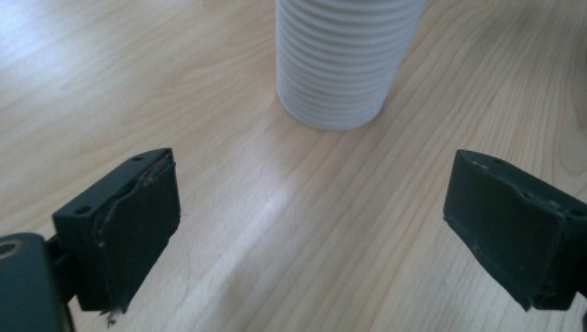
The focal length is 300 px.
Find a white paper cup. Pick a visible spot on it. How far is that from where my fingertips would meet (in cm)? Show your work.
Where the fingertips would meet: at (306, 153), depth ≈ 10.8 cm
White paper cup: at (344, 38), depth ≈ 13.1 cm
Ahead = object depth - fingertip depth = 13.1 - 10.8 = 2.3 cm
Right of the fingertips ≈ 1.7 cm
Down from the fingertips ≈ -5.1 cm
Total distance = √(ahead² + right² + down²) = √(2.3² + 1.7² + (-5.1)²) = 5.8 cm
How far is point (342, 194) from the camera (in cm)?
16.7
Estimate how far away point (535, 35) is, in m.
0.24
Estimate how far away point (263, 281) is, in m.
0.14
